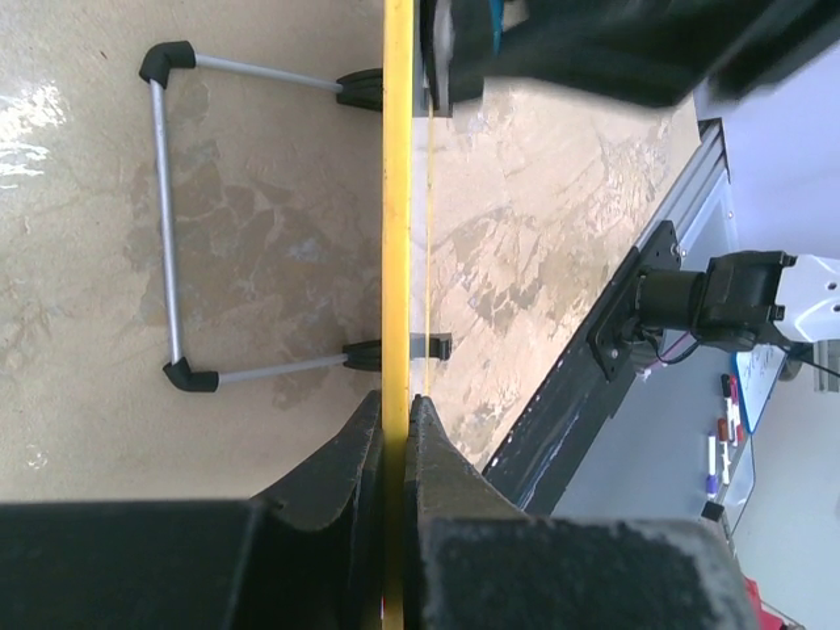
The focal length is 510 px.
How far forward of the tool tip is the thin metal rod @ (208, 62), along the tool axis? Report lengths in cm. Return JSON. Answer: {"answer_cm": 16.5}
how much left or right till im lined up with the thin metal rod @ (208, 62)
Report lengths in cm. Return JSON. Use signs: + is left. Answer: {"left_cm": 9.3}
